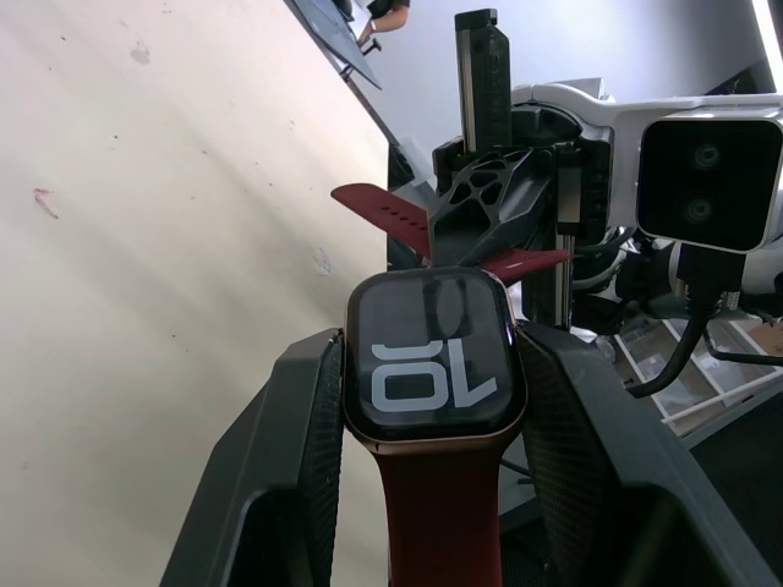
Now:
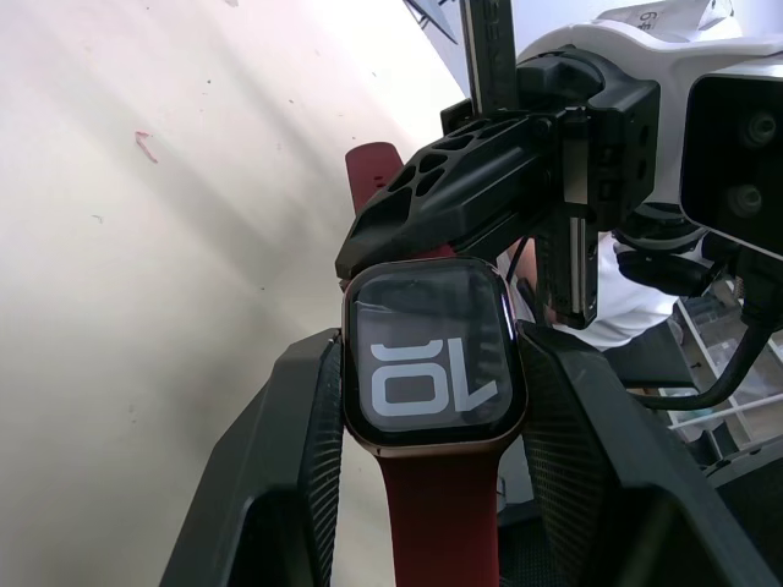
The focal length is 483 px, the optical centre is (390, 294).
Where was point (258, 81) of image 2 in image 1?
[171, 134]
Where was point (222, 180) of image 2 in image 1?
[131, 234]
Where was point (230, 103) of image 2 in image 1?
[140, 157]
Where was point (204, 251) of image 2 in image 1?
[112, 307]
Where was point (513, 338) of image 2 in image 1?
on the gripper
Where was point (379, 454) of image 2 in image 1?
on the gripper
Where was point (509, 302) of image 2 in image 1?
on the gripper
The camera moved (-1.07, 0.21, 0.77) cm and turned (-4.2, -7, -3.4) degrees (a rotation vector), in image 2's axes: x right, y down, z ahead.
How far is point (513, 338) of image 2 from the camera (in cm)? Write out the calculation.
Same point in image 1: it moves with the camera, so can't triangulate
Estimated depth ≈ 9.2 cm
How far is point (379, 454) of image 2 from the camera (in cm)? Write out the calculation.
Same point in image 1: it moves with the camera, so can't triangulate
Estimated depth ≈ 8.4 cm
